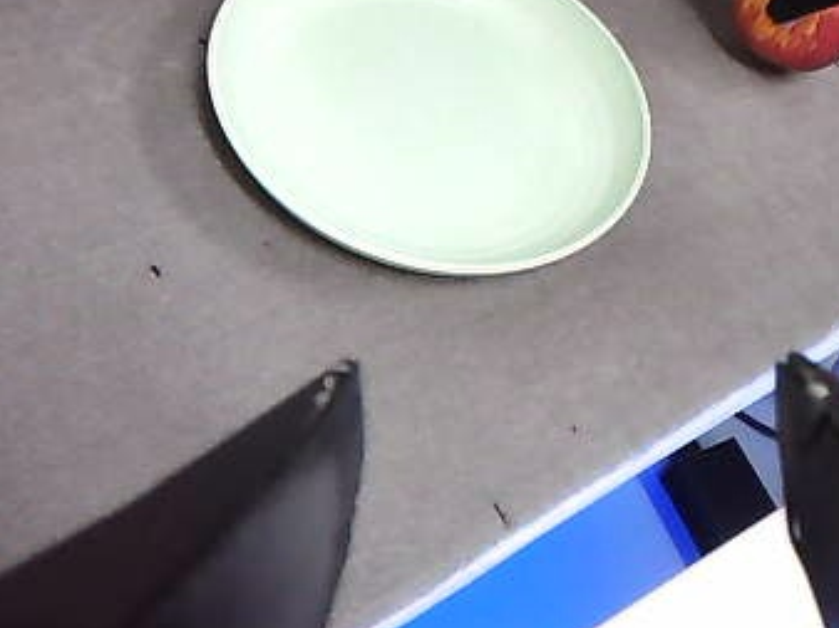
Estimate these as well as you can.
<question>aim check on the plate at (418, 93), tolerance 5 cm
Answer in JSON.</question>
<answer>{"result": false}</answer>
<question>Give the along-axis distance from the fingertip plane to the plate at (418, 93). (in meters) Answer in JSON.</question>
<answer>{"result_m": 0.381}</answer>
